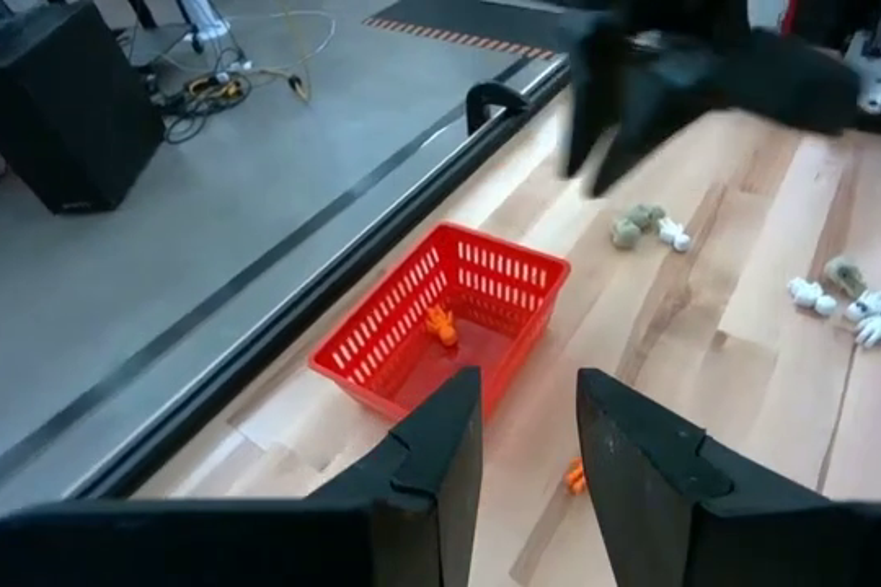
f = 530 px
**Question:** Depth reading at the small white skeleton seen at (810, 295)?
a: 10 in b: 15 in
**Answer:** b

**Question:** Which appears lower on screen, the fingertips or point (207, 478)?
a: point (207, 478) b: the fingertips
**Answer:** a

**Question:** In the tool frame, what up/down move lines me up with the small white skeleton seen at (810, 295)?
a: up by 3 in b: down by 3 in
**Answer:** b

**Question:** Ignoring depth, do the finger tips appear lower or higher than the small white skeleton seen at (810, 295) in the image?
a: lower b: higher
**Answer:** a

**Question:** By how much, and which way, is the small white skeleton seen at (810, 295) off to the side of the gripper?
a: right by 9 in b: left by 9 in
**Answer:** a

